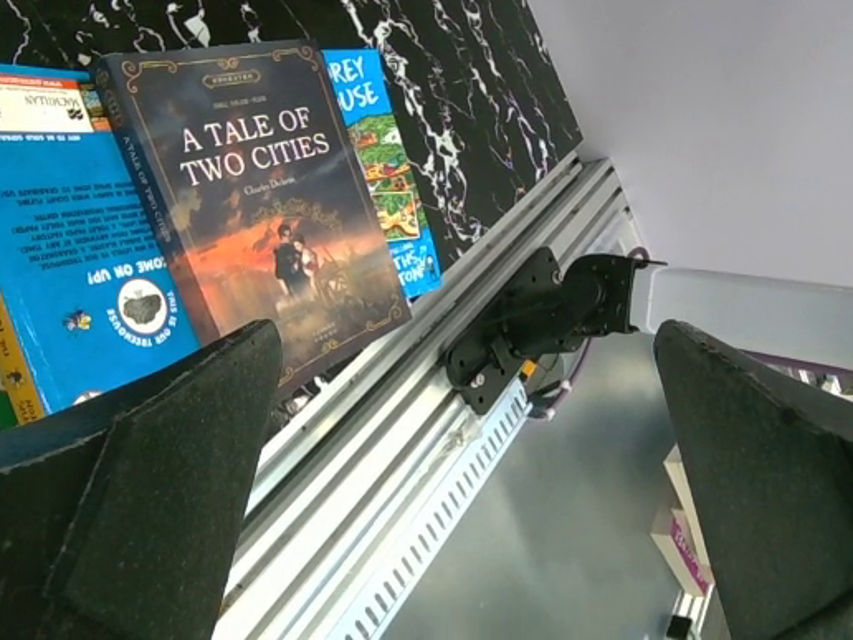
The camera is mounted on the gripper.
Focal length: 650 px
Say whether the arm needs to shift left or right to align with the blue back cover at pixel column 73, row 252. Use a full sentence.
Aligning the TCP with the blue back cover at pixel column 73, row 252 requires a shift to the left.
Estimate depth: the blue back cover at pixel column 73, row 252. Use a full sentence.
The depth at the blue back cover at pixel column 73, row 252 is 12.1 inches.
